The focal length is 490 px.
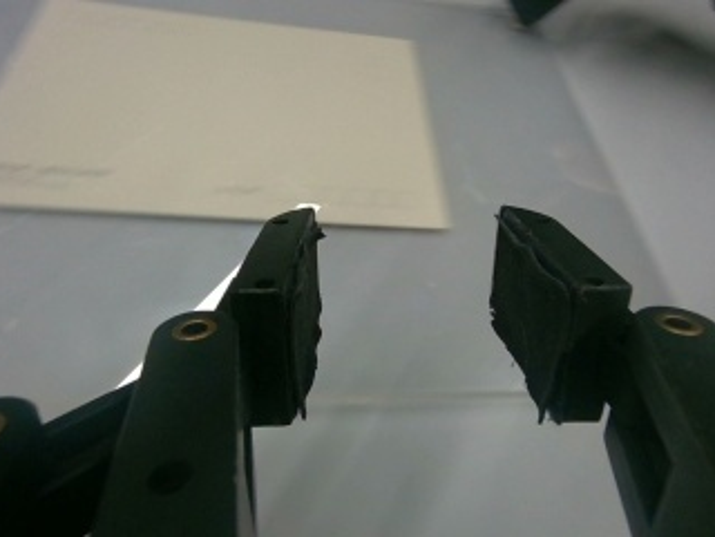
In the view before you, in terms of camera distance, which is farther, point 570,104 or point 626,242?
point 570,104

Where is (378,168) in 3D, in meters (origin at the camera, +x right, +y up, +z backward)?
(0.009, 0.043, -0.208)

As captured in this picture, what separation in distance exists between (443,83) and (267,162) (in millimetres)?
109

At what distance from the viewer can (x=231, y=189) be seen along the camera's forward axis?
0.19 meters

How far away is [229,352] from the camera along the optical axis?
72mm

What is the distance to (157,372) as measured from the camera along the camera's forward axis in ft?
0.22

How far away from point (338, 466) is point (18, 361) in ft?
0.32

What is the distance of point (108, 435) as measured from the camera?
6.9cm

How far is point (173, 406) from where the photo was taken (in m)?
0.06

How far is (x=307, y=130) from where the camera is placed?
214 mm

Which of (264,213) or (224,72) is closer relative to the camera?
(264,213)

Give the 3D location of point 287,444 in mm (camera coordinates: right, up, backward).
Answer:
(-20, -51, -140)

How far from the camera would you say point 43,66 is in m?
0.21

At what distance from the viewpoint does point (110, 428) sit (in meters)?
0.07

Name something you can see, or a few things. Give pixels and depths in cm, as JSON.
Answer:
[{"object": "card", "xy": [204, 115], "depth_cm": 21.0}]

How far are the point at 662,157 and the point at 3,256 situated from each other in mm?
292

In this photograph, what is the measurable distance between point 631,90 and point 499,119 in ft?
0.33

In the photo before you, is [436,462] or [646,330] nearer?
[646,330]
